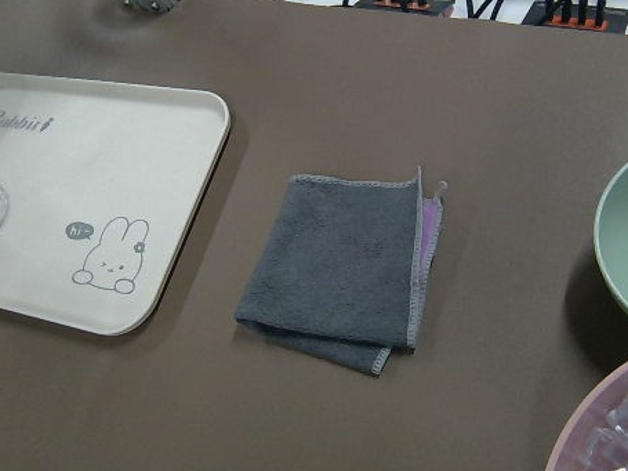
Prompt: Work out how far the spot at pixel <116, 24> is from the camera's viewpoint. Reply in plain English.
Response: About 0.652 m.

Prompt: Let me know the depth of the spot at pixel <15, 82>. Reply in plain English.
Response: Estimated at 0.653 m.

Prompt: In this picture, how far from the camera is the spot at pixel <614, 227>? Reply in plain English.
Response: The camera is 0.368 m from the spot at pixel <614, 227>.

